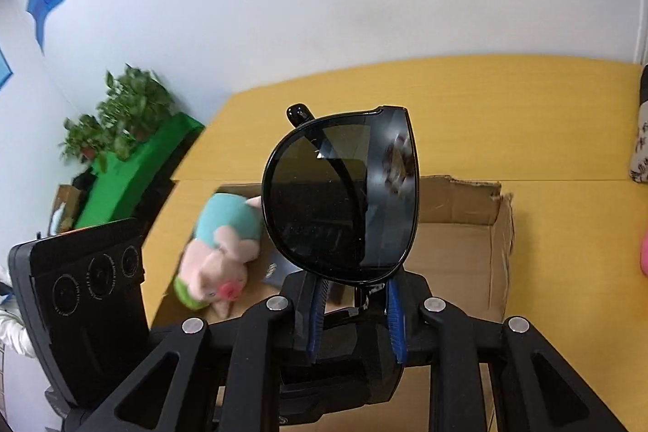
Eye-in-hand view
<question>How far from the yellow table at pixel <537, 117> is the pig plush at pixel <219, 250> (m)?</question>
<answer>0.589 m</answer>
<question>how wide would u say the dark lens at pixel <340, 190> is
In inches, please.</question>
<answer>Around 2.3 in, I'd say.</answer>
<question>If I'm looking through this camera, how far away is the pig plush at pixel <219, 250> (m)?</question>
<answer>Depth: 0.360 m.</answer>
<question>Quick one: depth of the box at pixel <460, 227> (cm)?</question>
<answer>The box at pixel <460, 227> sits about 35.7 cm away.</answer>
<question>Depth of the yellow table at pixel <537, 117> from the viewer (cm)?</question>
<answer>Around 43.6 cm.</answer>
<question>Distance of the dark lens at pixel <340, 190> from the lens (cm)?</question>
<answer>The camera is 10.8 cm from the dark lens at pixel <340, 190>.</answer>
